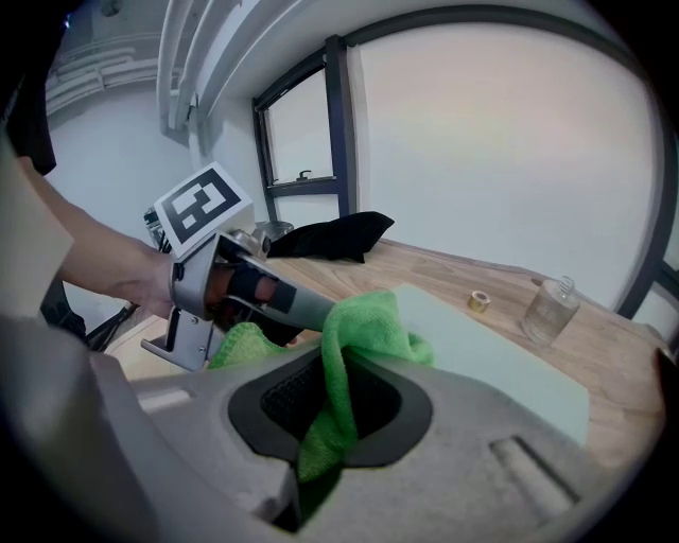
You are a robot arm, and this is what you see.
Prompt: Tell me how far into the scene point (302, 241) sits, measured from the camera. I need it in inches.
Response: 14.9in

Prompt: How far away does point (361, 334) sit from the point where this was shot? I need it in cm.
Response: 9.6cm

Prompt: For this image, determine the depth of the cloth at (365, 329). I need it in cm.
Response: 9.6cm

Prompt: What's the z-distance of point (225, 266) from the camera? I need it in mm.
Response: 102mm

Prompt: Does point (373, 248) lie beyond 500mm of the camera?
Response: no

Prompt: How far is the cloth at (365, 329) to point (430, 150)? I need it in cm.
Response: 82.3cm

